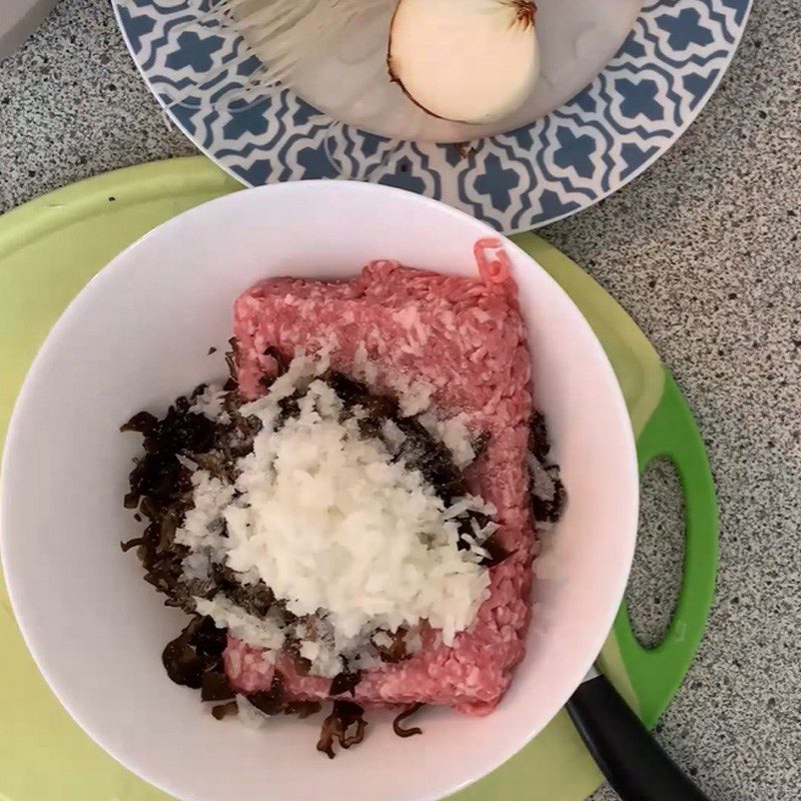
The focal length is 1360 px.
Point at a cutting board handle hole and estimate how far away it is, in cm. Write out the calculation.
Position in the image: (656, 553)
Edge pixels: (648, 647), (666, 457)
Span in pixels = sqrt((666 - 648)^2 + (647 - 457)^2) = 191 px
Physical span ≈ 8.4 cm
Distance from the camera = focal length * physical span / span in pixels = 1360 * 8.4 / 191 = 59.8 cm
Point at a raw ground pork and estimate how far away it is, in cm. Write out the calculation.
Position in the image: (462, 377)
Edge pixels: (385, 261), (462, 710)
Span in pixels = sqrt((462 - 385)^2 + (710 - 261)^2) = 456 px
Physical span ≈ 17.6 cm
Distance from the camera = focal length * physical span / span in pixels = 1360 * 17.6 / 456 = 52.5 cm
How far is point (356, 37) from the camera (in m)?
0.58
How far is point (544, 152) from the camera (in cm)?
57.4
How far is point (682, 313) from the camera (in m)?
0.59
